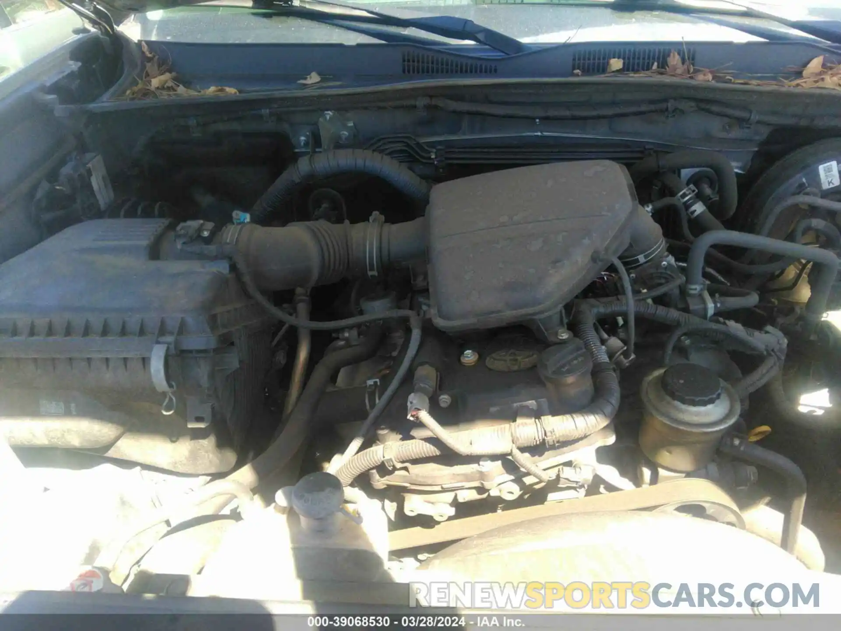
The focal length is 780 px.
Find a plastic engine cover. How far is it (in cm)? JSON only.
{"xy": [524, 241], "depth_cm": 102.2}
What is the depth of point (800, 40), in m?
1.382
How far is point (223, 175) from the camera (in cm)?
147.3
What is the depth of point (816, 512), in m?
1.264
